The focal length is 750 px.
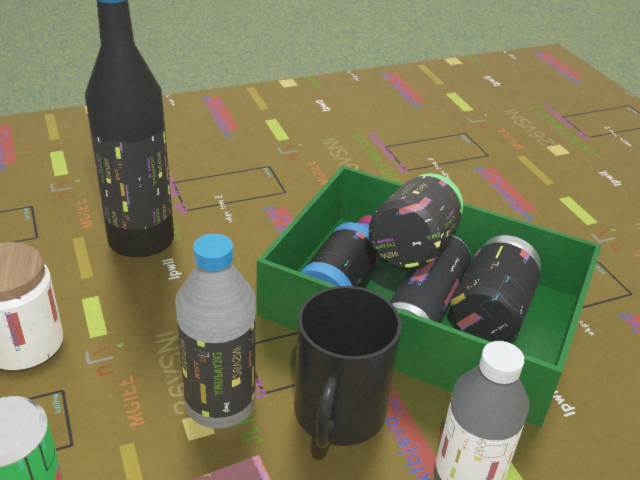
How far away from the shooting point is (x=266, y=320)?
77.8 cm

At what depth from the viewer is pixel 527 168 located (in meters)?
1.037

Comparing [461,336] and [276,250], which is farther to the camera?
[276,250]

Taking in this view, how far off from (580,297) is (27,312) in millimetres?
512

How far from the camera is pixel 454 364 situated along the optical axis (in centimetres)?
69.3

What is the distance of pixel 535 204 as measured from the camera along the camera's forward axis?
969 mm

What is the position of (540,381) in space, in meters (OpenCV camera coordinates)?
(0.193, 0.124, 0.658)

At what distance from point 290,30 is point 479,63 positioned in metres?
2.481

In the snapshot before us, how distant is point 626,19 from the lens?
397.8 cm

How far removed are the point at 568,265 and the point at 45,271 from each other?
1.753 feet

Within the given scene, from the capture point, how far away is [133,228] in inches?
32.28

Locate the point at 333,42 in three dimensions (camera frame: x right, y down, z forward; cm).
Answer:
(6.4, -93.4, 355.2)

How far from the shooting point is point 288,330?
76.8cm

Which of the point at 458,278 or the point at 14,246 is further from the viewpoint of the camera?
the point at 458,278

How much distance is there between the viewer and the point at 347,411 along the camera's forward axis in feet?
2.073

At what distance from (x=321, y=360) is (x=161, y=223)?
314 mm

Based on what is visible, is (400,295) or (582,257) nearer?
(400,295)
